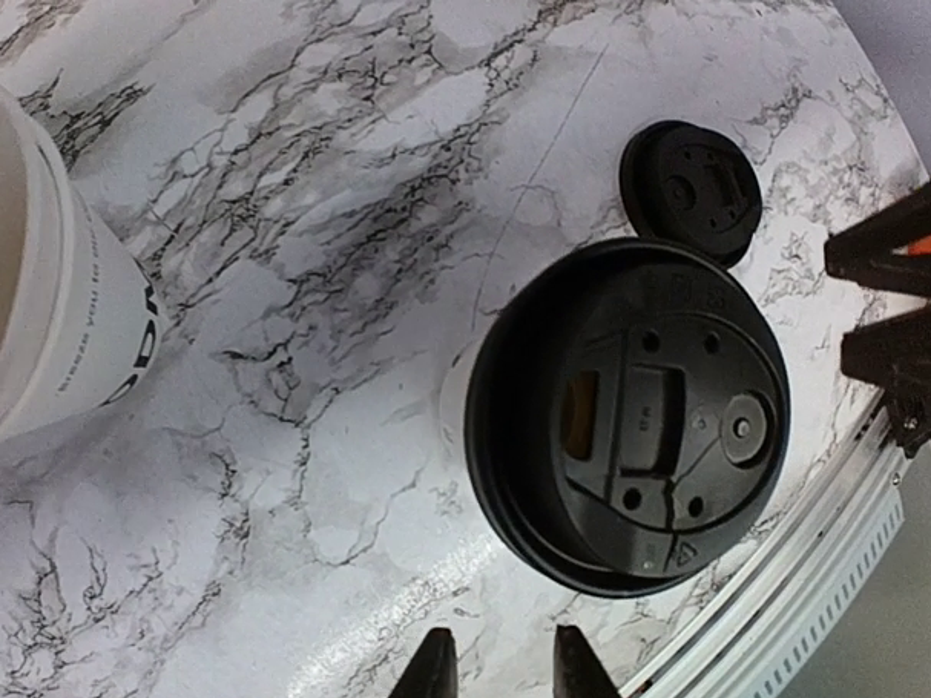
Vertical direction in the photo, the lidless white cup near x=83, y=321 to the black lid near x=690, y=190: up.
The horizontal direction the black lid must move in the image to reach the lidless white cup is left.
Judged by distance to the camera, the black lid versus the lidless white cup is farther.
